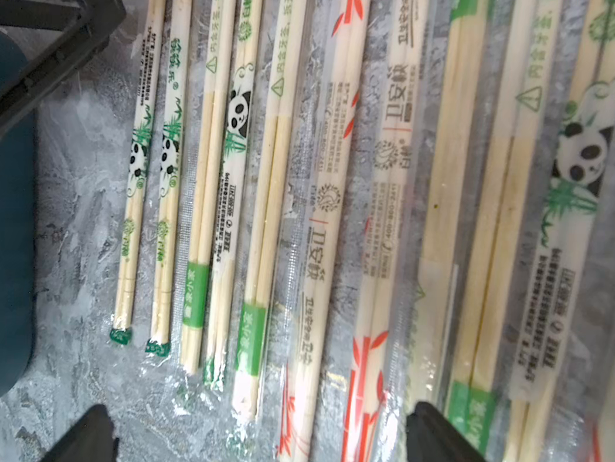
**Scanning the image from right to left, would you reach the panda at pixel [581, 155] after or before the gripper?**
Before.

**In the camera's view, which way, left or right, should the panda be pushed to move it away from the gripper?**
Right.

